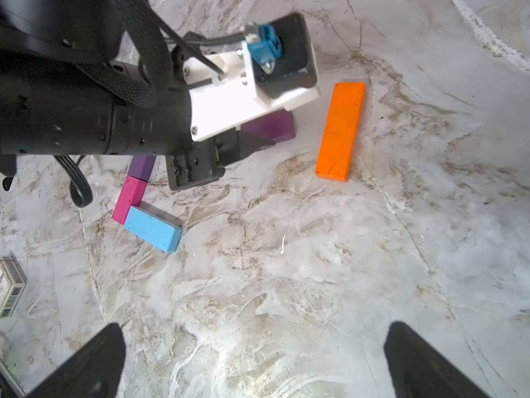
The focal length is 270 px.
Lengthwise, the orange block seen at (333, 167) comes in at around 9.0 cm.
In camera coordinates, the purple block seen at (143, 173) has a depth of 36.6 cm.
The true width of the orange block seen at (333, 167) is 2.9 cm.
